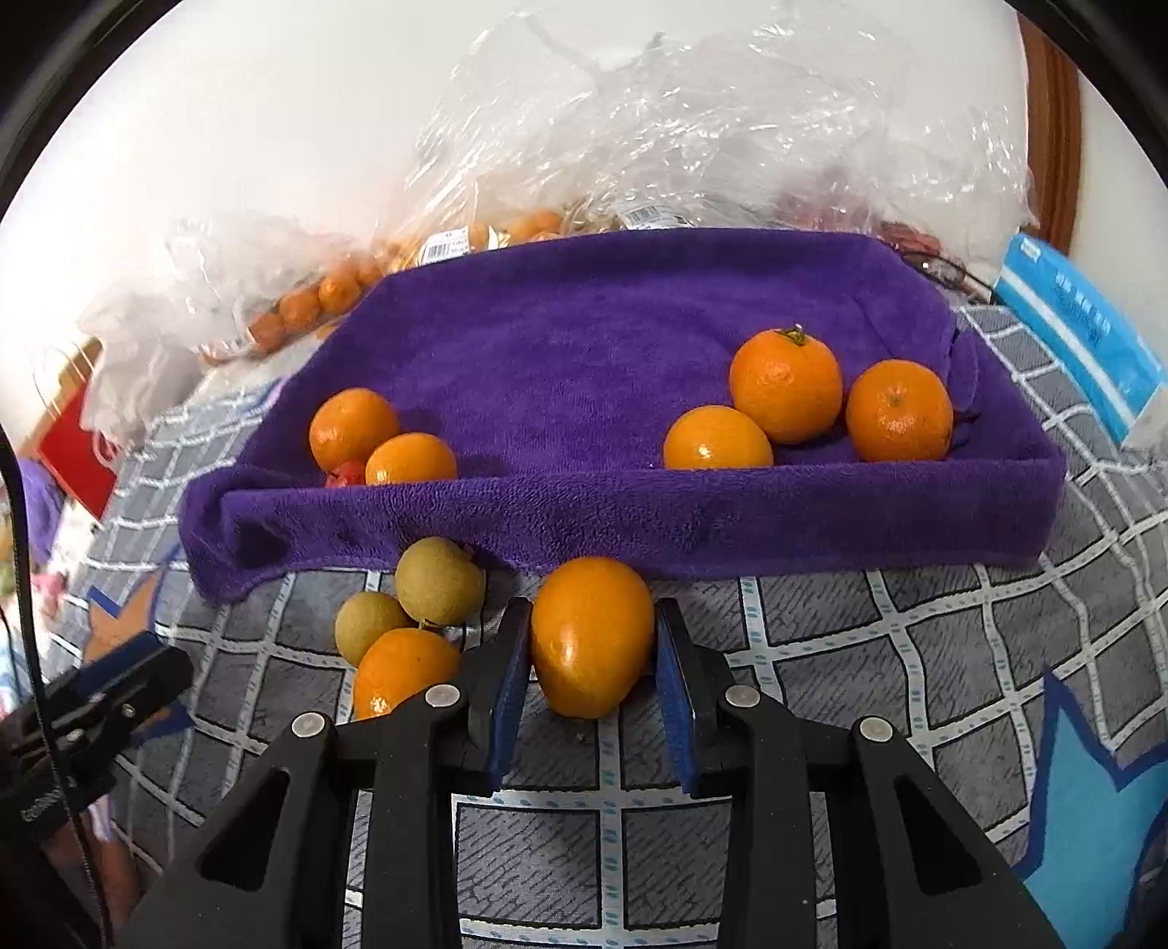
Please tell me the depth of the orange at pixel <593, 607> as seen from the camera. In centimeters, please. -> 10.2cm
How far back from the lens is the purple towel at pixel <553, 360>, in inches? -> 8.3in
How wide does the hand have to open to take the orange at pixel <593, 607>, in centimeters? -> 2.9cm
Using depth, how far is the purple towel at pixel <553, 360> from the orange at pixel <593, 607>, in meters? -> 0.143m
